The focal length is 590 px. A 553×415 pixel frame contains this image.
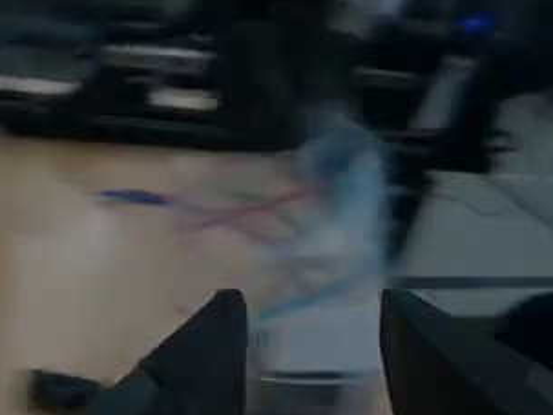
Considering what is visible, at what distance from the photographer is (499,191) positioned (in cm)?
280.4

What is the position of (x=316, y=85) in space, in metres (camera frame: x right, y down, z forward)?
(0.019, -0.059, 0.288)

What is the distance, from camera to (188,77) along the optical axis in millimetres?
301

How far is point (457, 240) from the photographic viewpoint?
7.327 feet

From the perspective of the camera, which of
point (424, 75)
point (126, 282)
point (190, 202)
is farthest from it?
point (190, 202)

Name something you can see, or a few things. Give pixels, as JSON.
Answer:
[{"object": "bag", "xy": [314, 245]}]

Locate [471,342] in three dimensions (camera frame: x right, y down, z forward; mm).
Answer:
(27, 19, 83)

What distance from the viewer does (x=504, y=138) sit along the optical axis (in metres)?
0.726

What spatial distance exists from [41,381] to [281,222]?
0.268 meters

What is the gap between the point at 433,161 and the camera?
2.364 ft

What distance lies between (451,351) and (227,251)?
36.3 cm

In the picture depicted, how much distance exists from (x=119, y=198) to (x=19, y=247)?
0.107 metres

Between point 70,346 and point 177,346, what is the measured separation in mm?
256

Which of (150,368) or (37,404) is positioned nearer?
(150,368)

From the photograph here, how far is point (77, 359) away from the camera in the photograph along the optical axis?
0.304 metres

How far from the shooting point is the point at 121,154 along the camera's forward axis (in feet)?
1.823

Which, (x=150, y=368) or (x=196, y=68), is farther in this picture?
(x=196, y=68)

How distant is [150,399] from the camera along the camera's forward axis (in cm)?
6.5
